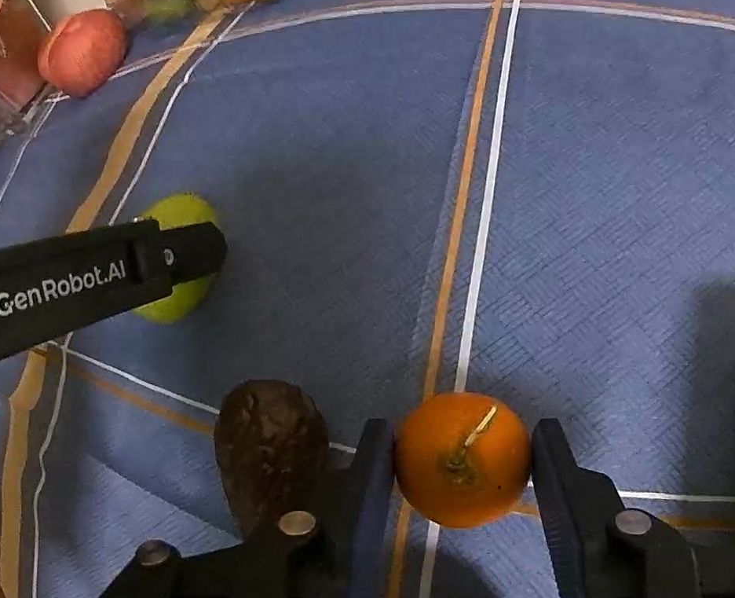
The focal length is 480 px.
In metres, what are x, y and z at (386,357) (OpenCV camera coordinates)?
(0.006, 0.019, 0.158)

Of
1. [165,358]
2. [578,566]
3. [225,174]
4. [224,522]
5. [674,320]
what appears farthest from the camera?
[225,174]

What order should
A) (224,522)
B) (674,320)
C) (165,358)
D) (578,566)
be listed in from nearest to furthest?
(578,566)
(674,320)
(224,522)
(165,358)

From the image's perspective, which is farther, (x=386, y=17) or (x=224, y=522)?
(x=386, y=17)

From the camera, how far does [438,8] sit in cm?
22.6

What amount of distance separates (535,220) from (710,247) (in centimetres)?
6.3

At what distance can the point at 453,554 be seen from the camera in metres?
0.13

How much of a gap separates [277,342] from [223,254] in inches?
1.55

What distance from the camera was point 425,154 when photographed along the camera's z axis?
0.606 ft

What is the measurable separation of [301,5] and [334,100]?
0.12 meters

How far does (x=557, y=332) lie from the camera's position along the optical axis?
14.1 cm

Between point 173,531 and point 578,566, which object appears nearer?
point 578,566

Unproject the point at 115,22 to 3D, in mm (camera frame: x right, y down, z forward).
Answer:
(-229, -232, 325)

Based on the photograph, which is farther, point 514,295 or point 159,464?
point 159,464

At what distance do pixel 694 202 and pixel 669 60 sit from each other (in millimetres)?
81

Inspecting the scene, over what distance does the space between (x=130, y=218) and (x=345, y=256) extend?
0.449ft

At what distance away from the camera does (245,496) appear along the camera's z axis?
0.13m

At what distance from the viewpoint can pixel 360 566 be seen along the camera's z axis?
0.07 m

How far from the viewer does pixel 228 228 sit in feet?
0.68

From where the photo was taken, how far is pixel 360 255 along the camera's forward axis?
0.579ft

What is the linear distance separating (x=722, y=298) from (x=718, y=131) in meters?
0.07

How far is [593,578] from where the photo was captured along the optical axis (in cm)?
5.9

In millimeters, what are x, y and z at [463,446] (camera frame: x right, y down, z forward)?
(21, 33, 102)
